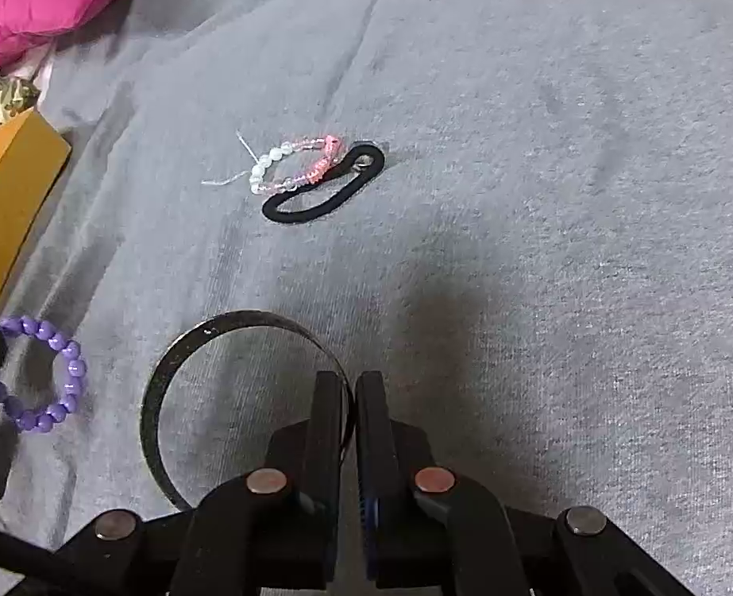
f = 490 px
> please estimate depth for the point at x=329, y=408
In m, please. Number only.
0.107
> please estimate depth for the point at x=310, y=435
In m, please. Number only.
0.097
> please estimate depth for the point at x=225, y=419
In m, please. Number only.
0.199
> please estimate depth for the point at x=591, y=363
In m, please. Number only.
0.164
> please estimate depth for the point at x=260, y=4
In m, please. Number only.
0.435
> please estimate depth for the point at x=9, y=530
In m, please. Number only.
0.208
